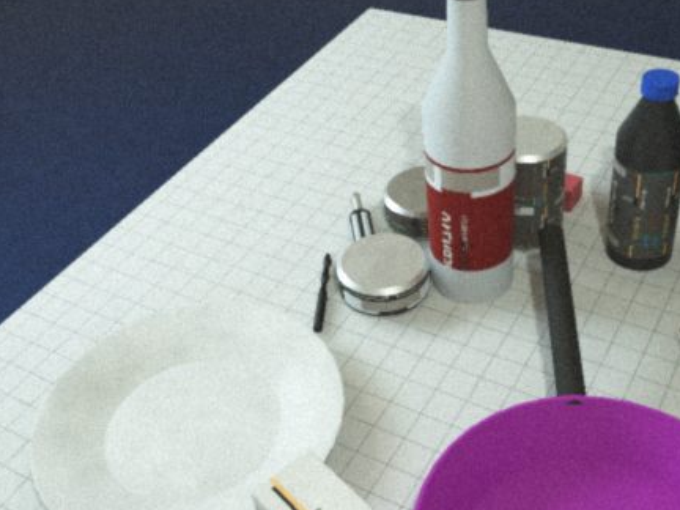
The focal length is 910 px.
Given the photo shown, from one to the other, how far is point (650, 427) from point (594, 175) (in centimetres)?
35.9

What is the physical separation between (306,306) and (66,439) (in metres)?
0.238

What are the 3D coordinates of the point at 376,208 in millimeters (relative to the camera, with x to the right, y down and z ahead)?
(38, -48, 943)

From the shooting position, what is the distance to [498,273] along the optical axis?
31.62 inches

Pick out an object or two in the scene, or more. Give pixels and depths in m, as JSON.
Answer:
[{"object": "bottle", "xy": [647, 177], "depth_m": 0.762}, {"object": "can", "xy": [384, 274], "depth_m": 0.811}]

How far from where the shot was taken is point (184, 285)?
2.896ft

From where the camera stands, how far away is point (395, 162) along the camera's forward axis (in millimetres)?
1001

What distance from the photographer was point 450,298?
825 millimetres

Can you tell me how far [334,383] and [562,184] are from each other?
0.286 meters

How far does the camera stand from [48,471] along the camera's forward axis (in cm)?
70.4

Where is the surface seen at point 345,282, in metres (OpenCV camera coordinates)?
(0.005, 0.024, 0.813)

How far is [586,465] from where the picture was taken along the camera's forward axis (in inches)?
26.54

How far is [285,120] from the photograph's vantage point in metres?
1.093

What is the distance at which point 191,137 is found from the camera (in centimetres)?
260.3
